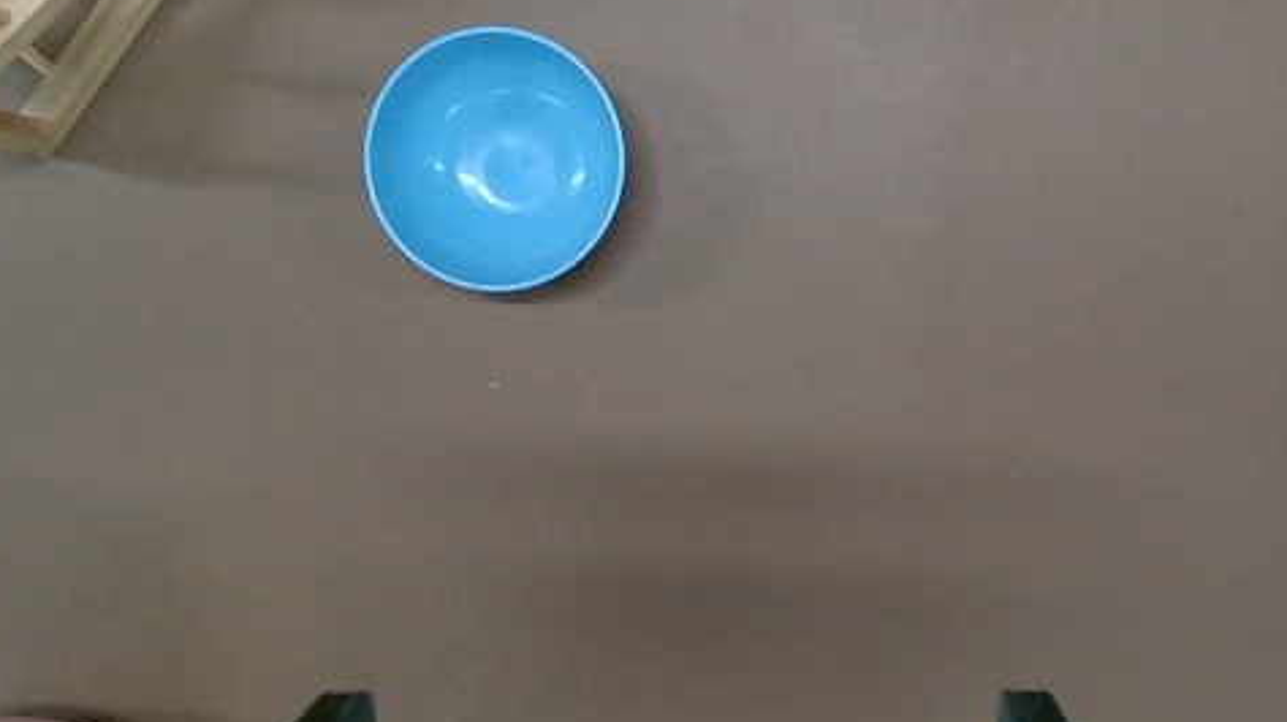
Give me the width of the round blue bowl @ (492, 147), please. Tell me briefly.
Side to side, the width of the round blue bowl @ (492, 147) is about 0.134 m.
